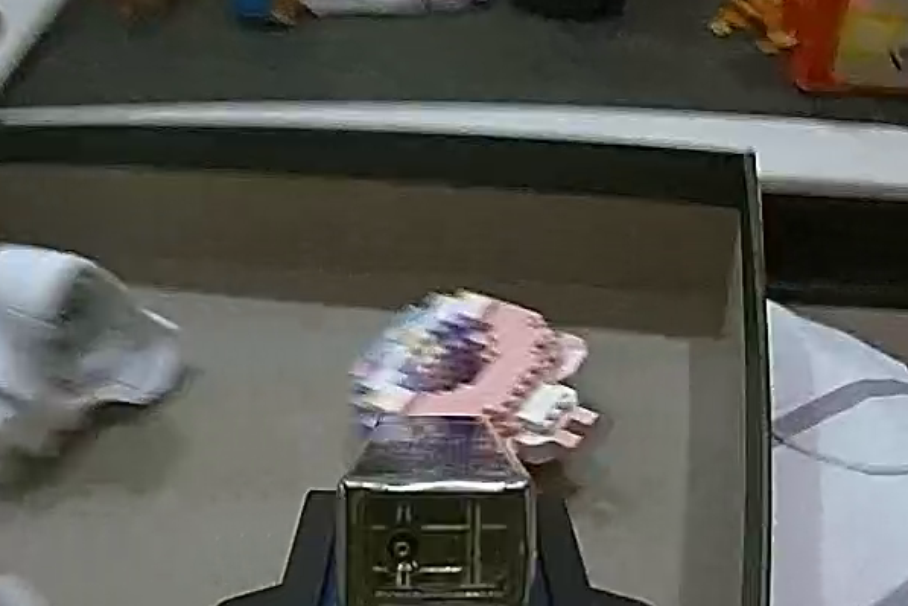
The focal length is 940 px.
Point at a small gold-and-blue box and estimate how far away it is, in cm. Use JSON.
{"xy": [440, 564], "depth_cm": 10.1}
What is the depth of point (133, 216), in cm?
29.2
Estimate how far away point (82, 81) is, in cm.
95.4
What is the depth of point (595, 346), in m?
0.267
